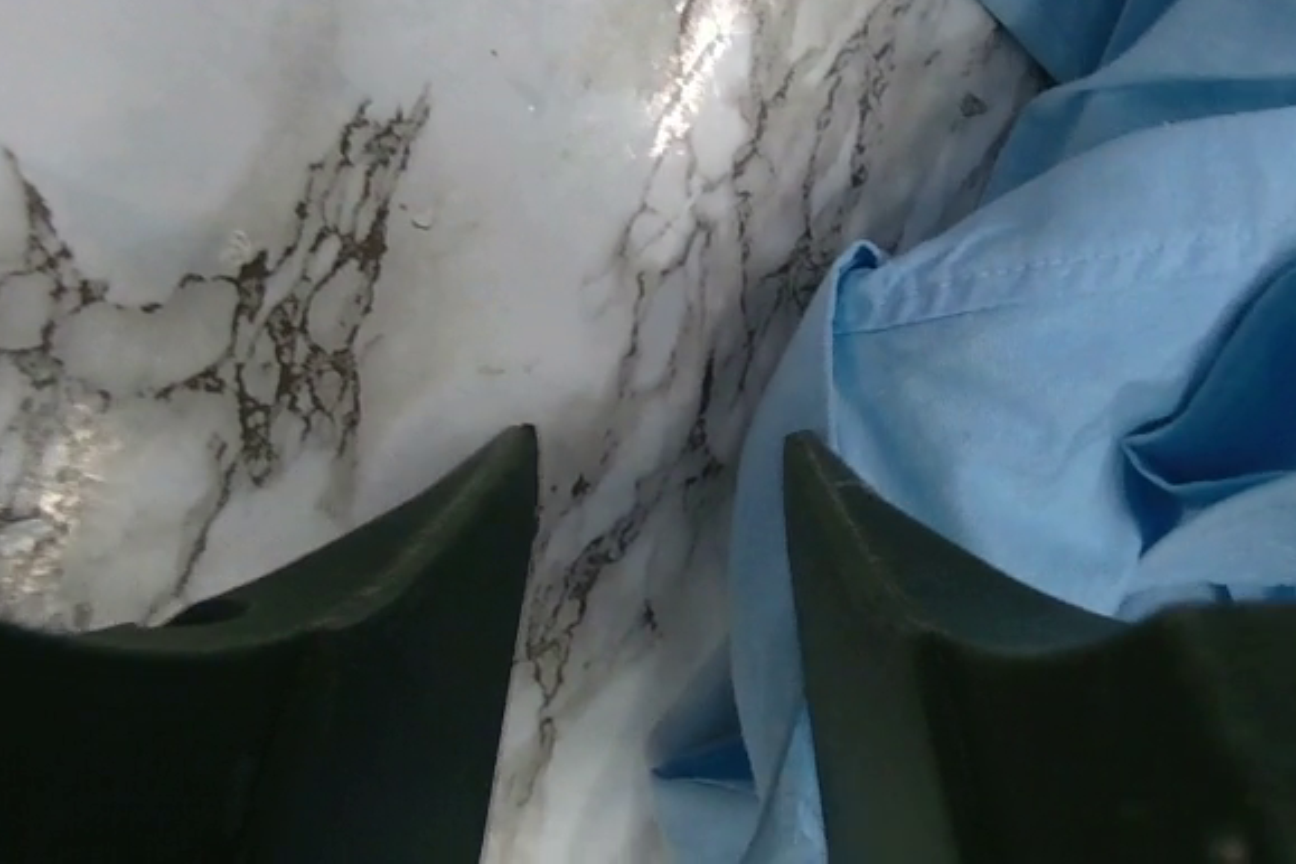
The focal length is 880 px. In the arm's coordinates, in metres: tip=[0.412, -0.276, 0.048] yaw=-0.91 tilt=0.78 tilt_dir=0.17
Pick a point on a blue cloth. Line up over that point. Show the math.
Blue cloth: pixel (1129, 383)
Where the gripper would land: (608, 408)
Error right in the image ≈ 0.083 m
Error up in the image ≈ 0.007 m
Image right, in the arm's axes = (cos(yaw), sin(yaw)) = (cos(-0.91), sin(-0.91)) = (0.614, -0.790)
Image up, in the arm's axes = (-sin(yaw), cos(yaw)) = (0.790, 0.614)
Move = error right × image right + error up × image up = 0.083 × (0.614, -0.790) + 0.007 × (0.790, 0.614) = (0.056, -0.061) m
New position = tip + move = (0.412, -0.276) + (0.056, -0.061) = (0.468, -0.337) m
Distance to move = √(0.056² + (-0.061)²) = 0.083 m
Lined up already (within 0.02 m)? 0.083 ≥ 0.02, so no
